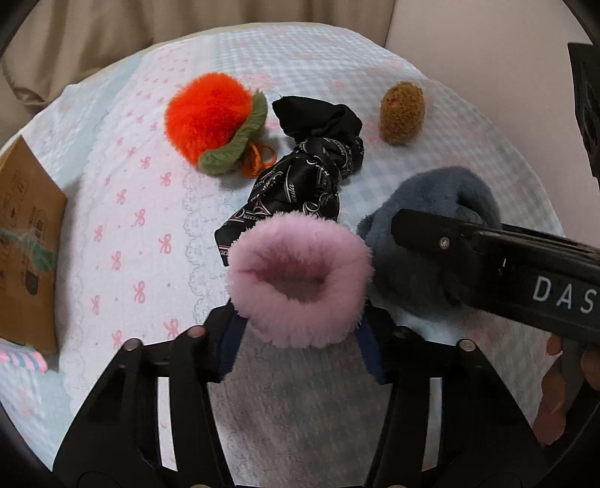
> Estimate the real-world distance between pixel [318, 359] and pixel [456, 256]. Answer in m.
0.081 metres
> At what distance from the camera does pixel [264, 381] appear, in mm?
97 millimetres
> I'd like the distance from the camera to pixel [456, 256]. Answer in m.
0.068 metres
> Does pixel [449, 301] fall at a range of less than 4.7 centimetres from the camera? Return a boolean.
false
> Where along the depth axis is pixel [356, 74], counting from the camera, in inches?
10.1 inches
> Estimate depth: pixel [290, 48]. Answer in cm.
29.9 centimetres
